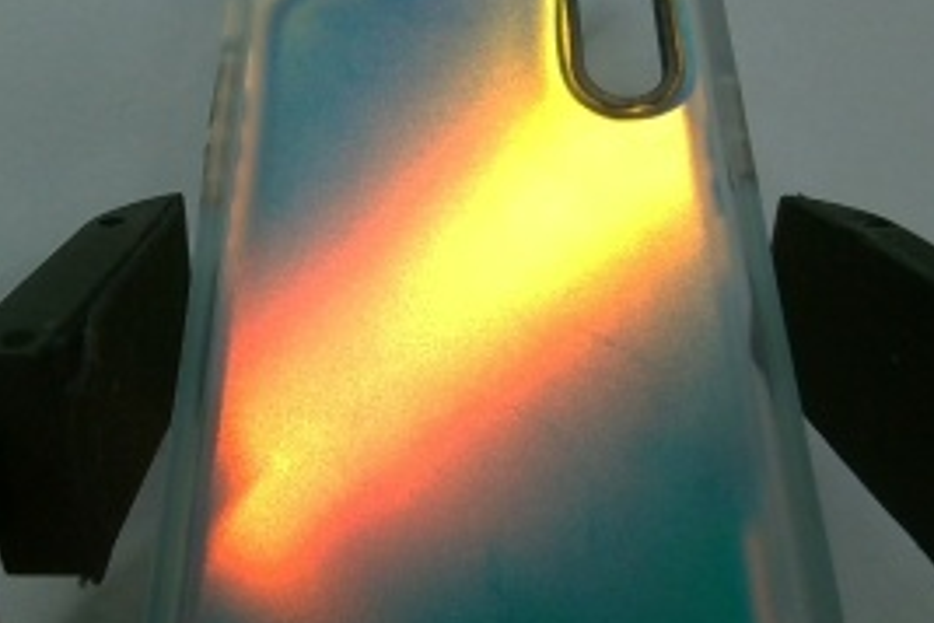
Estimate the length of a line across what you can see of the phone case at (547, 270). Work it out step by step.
Physical size ≈ 6.4 cm
Edge pixels: (193, 275), (766, 268)
Size in pixels = √((766 − 193)² + (275 − 268)²) = 573 px
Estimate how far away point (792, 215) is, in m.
0.089
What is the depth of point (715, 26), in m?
0.096
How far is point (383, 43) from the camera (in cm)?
9.4
